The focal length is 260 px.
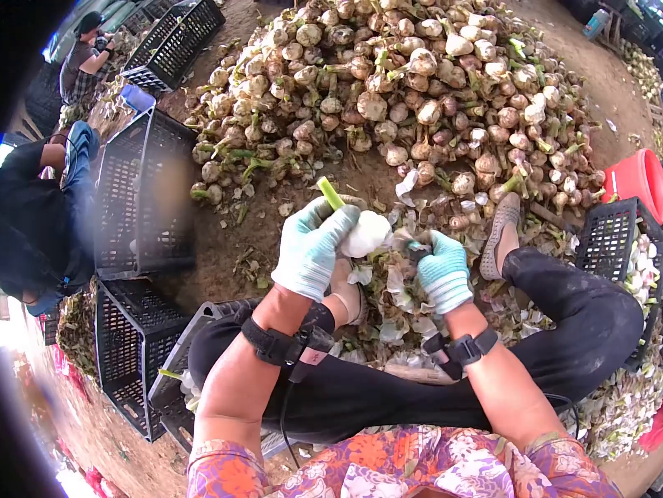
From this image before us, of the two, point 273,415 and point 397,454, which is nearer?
point 397,454

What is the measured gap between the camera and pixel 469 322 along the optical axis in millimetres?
256

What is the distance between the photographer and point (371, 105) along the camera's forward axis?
1.578 feet

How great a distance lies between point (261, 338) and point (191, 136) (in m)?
0.70

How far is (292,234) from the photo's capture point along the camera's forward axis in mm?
249

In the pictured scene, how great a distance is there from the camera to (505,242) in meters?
0.48

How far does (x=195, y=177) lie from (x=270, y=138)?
0.964ft

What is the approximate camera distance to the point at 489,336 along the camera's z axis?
0.24 m

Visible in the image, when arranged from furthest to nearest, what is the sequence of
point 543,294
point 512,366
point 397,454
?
point 543,294 > point 512,366 > point 397,454

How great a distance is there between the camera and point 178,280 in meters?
0.68

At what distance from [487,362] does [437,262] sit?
0.14 meters

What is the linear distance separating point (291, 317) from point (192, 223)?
57.2 cm

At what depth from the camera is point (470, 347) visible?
0.812 ft

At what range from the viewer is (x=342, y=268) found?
55.8 cm

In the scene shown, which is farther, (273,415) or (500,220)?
(500,220)

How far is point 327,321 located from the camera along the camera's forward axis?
0.44 metres

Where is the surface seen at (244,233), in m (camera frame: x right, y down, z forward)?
(-0.235, -0.042, 0.658)

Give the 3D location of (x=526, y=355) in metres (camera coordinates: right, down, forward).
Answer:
(0.275, 0.157, 0.265)

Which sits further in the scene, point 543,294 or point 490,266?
point 490,266

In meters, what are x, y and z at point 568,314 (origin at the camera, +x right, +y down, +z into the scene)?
(0.387, 0.109, 0.276)

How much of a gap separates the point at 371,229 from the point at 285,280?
0.10 m

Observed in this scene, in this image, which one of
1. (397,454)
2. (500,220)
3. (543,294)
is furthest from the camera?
(500,220)

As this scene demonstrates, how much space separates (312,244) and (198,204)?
607 millimetres
